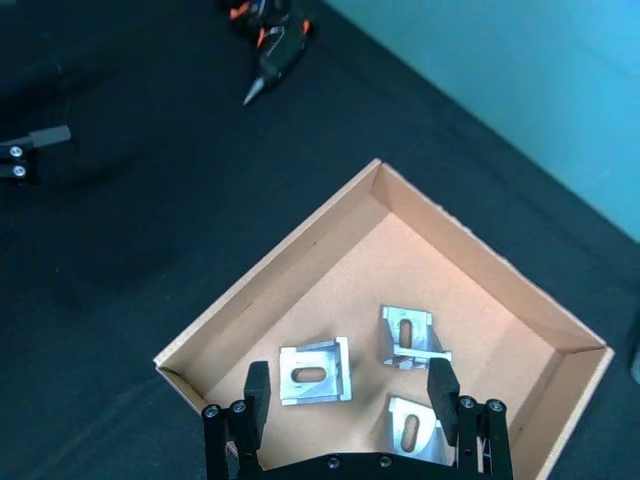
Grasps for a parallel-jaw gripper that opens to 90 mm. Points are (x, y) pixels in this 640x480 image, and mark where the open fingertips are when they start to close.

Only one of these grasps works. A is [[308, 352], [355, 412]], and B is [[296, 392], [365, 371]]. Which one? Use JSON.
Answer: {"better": "B", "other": "slips"}

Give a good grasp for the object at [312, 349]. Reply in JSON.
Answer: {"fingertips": [[317, 371], [360, 370]]}

